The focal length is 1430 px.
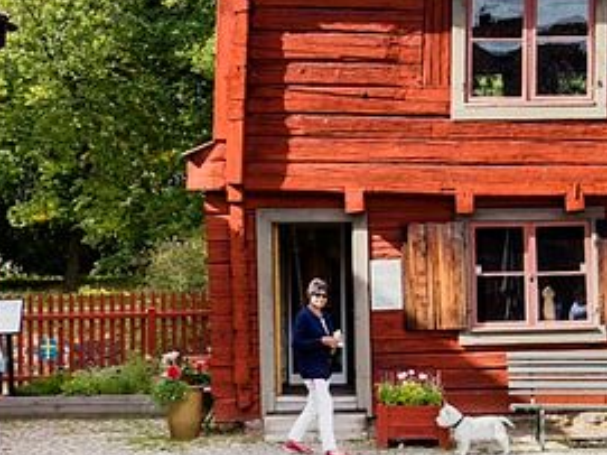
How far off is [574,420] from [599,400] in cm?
36

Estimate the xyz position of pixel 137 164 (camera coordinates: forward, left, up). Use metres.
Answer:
(31.85, 3.65, 1.39)

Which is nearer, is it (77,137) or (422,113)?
(422,113)

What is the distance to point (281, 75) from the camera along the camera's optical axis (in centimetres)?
1571

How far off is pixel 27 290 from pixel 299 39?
25.0m

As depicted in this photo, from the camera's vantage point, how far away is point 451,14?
15588mm

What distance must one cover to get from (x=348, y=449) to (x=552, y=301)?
282 centimetres

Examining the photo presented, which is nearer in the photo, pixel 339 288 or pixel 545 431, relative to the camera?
pixel 545 431

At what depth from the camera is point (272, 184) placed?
15725mm

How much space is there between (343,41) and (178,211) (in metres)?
16.7

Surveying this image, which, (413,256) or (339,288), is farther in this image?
(339,288)

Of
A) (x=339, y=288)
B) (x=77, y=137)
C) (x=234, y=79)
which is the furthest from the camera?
(x=77, y=137)

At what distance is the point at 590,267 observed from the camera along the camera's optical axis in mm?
15738

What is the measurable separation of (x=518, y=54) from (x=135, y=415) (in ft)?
22.6

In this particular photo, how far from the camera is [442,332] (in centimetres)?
1575

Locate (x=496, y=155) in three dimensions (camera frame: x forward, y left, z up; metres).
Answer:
(15.66, -2.12, 0.79)

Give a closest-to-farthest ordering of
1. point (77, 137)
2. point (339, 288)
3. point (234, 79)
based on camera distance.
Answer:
point (234, 79) < point (339, 288) < point (77, 137)

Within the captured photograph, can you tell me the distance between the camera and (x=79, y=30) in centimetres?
3052

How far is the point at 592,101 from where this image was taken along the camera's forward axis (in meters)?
15.7

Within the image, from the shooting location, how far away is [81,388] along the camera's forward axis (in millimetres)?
19078

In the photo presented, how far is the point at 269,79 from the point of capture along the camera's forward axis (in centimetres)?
1572

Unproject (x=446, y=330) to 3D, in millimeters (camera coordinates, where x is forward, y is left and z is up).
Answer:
(15686, -1569, -1124)

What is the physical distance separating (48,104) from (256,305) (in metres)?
16.6
